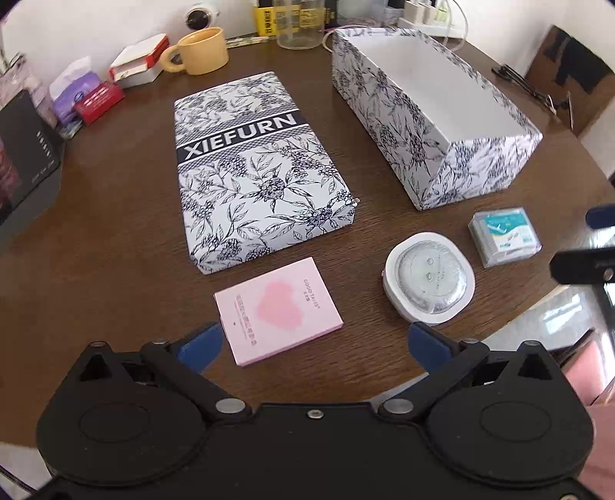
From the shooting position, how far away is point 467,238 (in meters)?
0.29

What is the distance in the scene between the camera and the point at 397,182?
0.32 m

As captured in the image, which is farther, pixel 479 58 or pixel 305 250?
pixel 479 58

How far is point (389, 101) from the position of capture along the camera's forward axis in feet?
0.89

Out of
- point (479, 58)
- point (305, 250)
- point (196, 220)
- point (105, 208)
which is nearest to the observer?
point (196, 220)

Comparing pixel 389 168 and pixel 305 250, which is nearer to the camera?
pixel 305 250

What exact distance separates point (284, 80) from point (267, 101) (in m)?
0.13

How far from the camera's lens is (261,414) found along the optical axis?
0.06 meters

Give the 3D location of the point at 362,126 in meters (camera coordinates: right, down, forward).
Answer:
(0.065, -0.173, 0.364)

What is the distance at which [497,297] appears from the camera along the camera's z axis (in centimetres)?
25.5

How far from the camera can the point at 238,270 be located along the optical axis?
272 millimetres

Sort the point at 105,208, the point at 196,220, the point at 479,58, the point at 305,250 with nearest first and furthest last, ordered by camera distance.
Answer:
the point at 196,220 < the point at 305,250 < the point at 105,208 < the point at 479,58

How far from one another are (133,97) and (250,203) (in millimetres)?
457

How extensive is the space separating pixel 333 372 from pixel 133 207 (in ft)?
1.00

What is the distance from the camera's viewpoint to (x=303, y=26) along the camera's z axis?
44.3 centimetres

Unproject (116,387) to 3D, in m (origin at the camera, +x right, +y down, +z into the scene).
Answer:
(-0.051, 0.034, 0.055)

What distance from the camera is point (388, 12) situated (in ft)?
1.72

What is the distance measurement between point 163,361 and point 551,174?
53.7 cm

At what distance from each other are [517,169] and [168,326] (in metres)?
0.43

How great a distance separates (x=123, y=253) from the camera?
281 millimetres

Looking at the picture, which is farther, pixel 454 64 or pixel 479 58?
pixel 479 58

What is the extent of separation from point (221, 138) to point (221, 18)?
0.49m

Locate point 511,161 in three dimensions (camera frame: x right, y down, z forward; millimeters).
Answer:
(225, -105, 259)
